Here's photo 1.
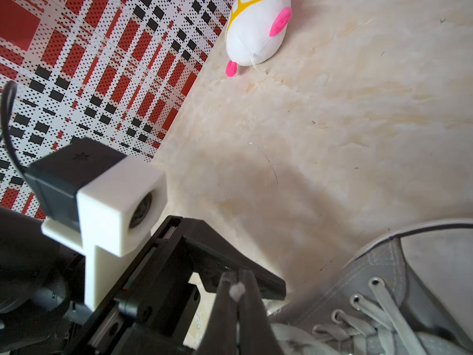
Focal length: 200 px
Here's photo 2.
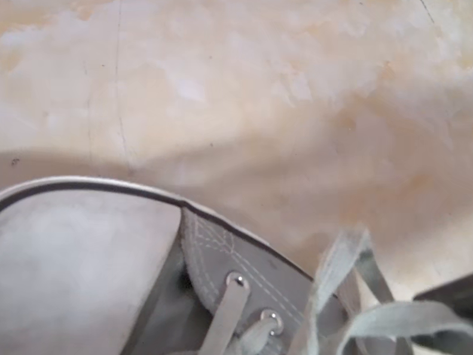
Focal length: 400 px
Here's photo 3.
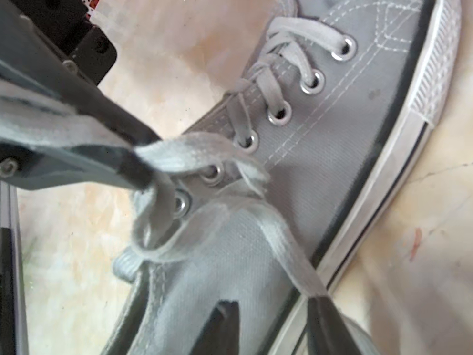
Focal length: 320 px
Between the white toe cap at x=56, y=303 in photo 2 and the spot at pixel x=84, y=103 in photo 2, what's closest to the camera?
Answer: The white toe cap at x=56, y=303 in photo 2
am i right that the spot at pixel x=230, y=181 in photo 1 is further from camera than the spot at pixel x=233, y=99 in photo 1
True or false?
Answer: False
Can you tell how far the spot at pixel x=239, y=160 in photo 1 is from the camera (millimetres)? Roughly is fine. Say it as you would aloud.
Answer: Three hundred sixteen millimetres
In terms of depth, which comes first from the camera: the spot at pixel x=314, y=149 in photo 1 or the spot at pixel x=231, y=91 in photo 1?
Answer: The spot at pixel x=314, y=149 in photo 1
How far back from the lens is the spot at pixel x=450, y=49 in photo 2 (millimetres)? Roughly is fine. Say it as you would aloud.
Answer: Two hundred ninety-seven millimetres
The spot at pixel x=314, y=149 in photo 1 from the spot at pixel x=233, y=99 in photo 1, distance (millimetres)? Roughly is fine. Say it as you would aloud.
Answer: Two hundred seven millimetres
